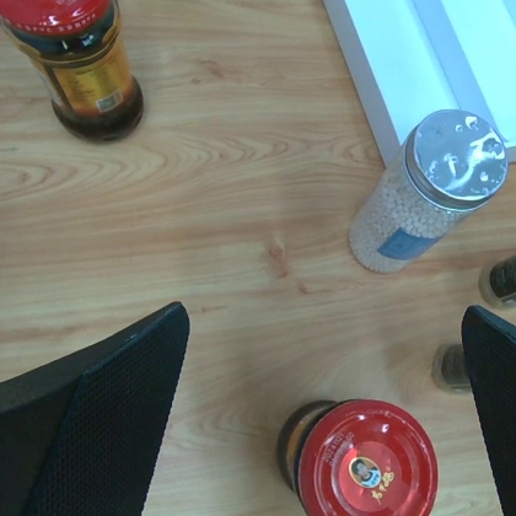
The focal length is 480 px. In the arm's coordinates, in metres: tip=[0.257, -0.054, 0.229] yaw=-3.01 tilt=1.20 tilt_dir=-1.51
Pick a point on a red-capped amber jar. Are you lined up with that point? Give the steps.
Red-capped amber jar: at (53, 0)
Spot straight below the gripper: (275, 374)
Offset right in the image ≈ -0.137 m
Offset up in the image ≈ 0.184 m
Image right, in the arm's axes = (cos(yaw), sin(yaw)) = (cos(-3.01), sin(-3.01)) = (-0.991, -0.131)
Image up, in the arm's axes = (-sin(yaw), cos(yaw)) = (0.131, -0.991)
Move = offset right × image right + offset up × image up = -0.137 × (-0.991, -0.131) + 0.184 × (0.131, -0.991) = (0.160, -0.164) m
Target = tip + move = (0.257, -0.054) + (0.160, -0.164) = (0.417, -0.218) m
Length of the move = √(0.160² + (-0.164)²) = 0.229 m
Lined up (within 0.02 m)? 0.229 ≥ 0.02, so no
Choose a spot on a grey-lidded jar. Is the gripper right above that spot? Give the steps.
Grey-lidded jar: at (449, 167)
Spot straight below the gripper: (275, 374)
Offset right in the image ≈ 0.079 m
Offset up in the image ≈ 0.097 m
Image right, in the arm's axes = (cos(yaw), sin(yaw)) = (cos(-3.01), sin(-3.01)) = (-0.991, -0.131)
Image up, in the arm's axes = (-sin(yaw), cos(yaw)) = (0.131, -0.991)
Move = offset right × image right + offset up × image up = 0.079 × (-0.991, -0.131) + 0.097 × (0.131, -0.991) = (-0.066, -0.106) m
Target = tip + move = (0.257, -0.054) + (-0.066, -0.106) = (0.191, -0.160) m
Length of the move = √((-0.066)² + (-0.106)²) = 0.125 m
Lined up (within 0.02 m)? 0.125 ≥ 0.02, so no
